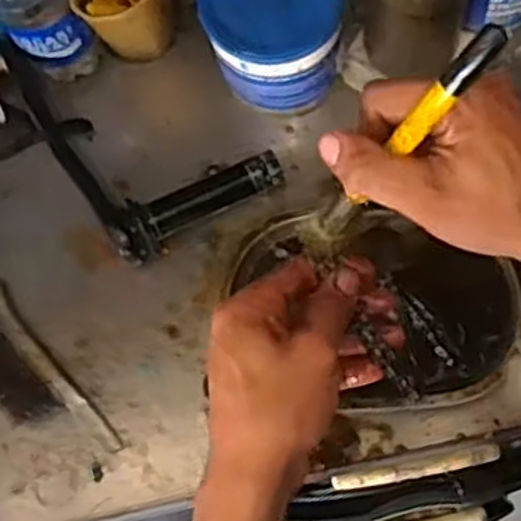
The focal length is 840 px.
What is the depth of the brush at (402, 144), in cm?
40.4
